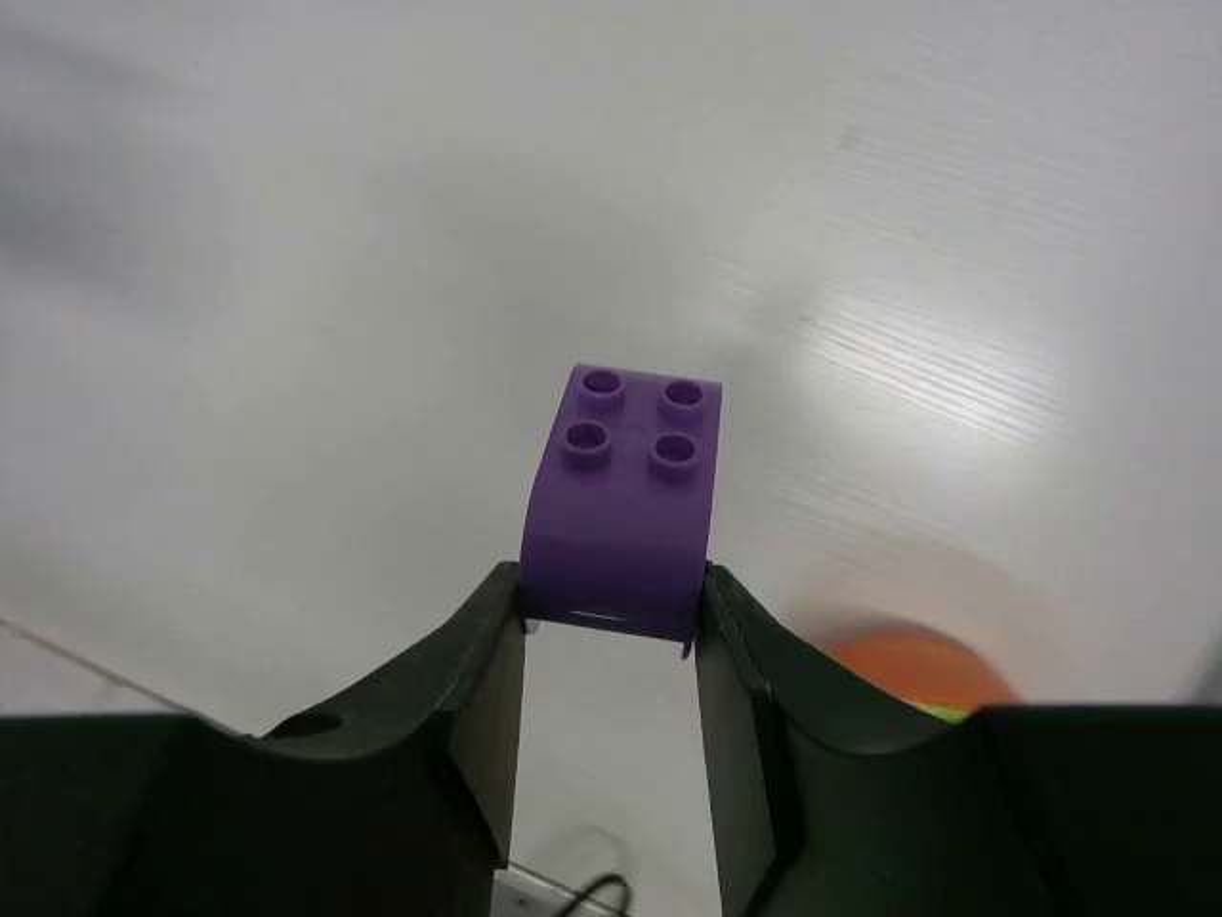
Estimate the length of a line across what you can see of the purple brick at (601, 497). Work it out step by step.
True size ≈ 3.3 cm
Edges: (534, 488), (711, 514)
Size in pixels = √((711 - 534)² + (514 - 488)²) = 179 px
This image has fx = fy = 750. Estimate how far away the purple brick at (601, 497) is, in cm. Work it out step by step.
Depth = focal length × true size / size in pixels = 750 × 3.3 / 179 = 13.8 cm
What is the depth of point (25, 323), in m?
0.49
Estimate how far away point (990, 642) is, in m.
0.41
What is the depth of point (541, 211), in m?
0.41
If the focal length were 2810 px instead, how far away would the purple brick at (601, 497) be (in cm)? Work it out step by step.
Depth = focal length × true size / size in pixels = 2810 × 3.3 / 179 = 51.8 cm
